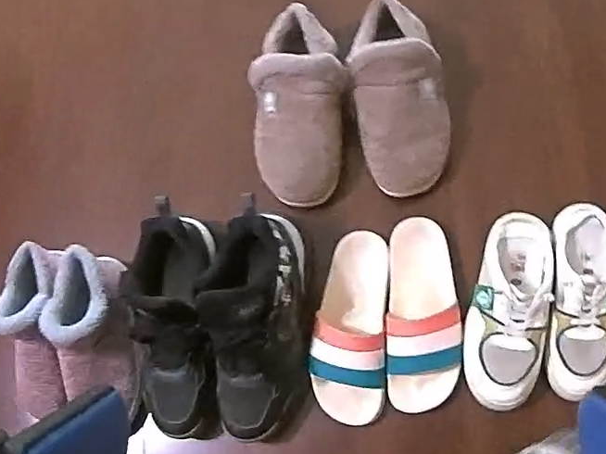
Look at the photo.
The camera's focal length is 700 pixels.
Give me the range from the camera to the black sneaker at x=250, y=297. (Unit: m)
Approximately 0.756 meters
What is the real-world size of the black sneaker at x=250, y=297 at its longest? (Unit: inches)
Approximately 11.4 inches
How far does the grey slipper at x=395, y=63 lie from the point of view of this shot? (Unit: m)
Approximately 0.863 meters
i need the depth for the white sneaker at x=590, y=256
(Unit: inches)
Approximately 31.7 inches
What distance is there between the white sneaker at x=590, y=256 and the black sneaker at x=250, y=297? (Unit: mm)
Approximately 406 millimeters
